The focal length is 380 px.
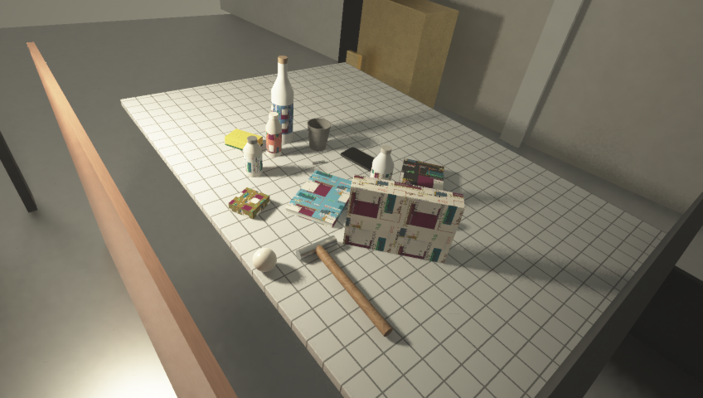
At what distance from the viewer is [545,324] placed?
0.900 metres

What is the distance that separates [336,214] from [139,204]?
1445mm

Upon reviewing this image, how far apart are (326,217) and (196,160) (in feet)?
1.639

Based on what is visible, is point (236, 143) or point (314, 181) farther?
point (236, 143)

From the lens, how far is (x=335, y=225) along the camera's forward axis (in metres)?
1.087

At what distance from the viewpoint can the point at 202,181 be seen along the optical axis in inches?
46.22

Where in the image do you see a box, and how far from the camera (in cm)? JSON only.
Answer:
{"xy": [402, 218], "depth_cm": 94.7}

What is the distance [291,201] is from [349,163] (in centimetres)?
31.0

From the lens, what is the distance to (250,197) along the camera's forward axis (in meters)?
1.097

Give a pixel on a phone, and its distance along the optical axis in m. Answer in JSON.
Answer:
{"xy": [358, 157], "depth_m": 1.367}

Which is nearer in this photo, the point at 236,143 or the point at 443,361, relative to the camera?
the point at 443,361

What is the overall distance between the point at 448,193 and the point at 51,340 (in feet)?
5.020

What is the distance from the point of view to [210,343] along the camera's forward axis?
1486 mm

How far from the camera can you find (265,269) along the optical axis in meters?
0.901

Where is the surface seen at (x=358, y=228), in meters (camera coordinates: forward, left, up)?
(0.990, -0.018, -0.076)

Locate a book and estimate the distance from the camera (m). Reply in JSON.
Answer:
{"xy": [321, 199], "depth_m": 1.146}

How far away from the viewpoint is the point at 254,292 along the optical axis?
1696mm

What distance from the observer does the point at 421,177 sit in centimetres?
127.5

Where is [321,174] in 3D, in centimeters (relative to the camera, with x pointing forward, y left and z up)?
(124.7, 9.8, 7.9)

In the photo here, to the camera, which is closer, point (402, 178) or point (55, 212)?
point (402, 178)
